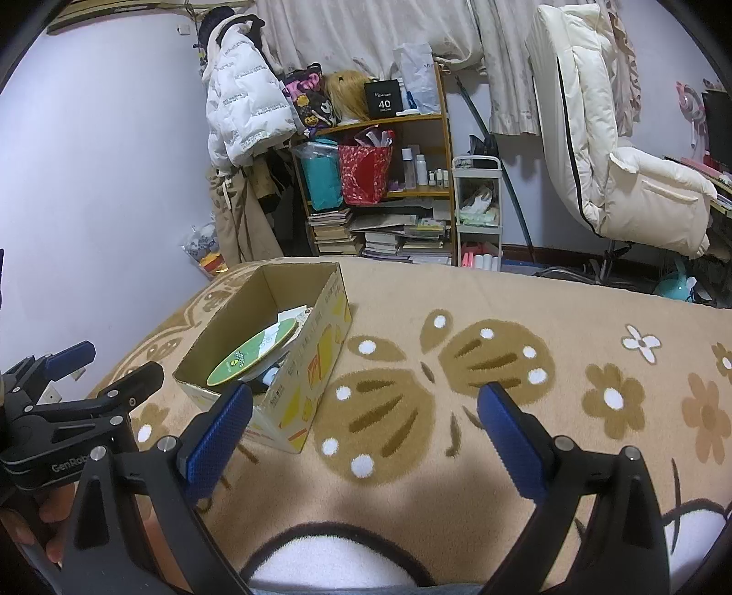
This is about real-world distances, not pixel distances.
direct distance the spot at pixel (268, 219)–the spot at pixel (153, 205): 61.5 cm
the brown flower-and-butterfly blanket at (503, 366) z distance from camera: 32.8 cm
Euclidean distance the spot at pixel (194, 240) to the brown flower-and-butterfly blanket at (503, 366): 138.6 cm
straight-line distance the spot at pixel (213, 89) to the spot at pixel (400, 137): 81.1 cm
deeper of the spot at pixel (542, 323) and the spot at pixel (268, 219): the spot at pixel (268, 219)
depth reading for the spot at pixel (212, 192): 110.5 cm
extra depth of the spot at pixel (153, 205) over the spot at pixel (213, 89): 26.6 cm
